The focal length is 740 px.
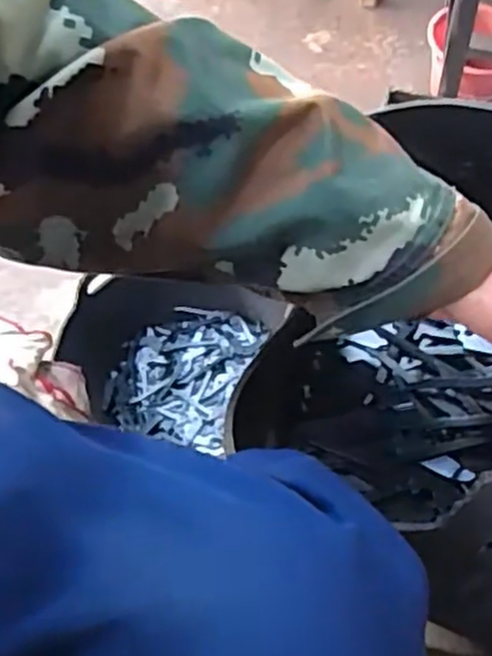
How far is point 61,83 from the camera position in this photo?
0.994ft

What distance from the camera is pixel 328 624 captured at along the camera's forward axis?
0.795 feet

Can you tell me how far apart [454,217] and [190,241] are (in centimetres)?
12.3

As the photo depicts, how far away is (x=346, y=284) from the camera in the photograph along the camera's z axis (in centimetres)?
35.5

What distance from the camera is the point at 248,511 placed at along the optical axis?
27.2 cm

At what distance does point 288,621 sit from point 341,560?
0.089ft

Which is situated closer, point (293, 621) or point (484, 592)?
point (293, 621)

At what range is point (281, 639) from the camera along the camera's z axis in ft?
0.784

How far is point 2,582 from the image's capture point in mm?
270

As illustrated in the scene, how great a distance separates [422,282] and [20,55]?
0.621 feet

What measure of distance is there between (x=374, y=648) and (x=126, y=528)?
9.4 centimetres

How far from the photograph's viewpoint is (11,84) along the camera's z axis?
311mm

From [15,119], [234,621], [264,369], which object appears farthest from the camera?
[264,369]

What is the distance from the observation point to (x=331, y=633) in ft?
0.793

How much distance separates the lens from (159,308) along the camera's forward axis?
4.279 ft

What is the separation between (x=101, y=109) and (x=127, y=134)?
0.014 meters

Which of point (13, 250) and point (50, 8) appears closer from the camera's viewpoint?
point (50, 8)

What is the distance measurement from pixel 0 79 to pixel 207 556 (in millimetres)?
199

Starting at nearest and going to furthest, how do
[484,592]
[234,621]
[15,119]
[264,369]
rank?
[234,621] → [15,119] → [484,592] → [264,369]

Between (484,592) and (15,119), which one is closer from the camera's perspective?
(15,119)

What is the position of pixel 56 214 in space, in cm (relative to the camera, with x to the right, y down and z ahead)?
(-8.5, -5.3, 36.4)

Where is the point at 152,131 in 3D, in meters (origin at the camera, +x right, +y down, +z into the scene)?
(-0.038, -0.083, 0.322)

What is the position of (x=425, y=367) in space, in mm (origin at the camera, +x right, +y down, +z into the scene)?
(124, 27, 498)
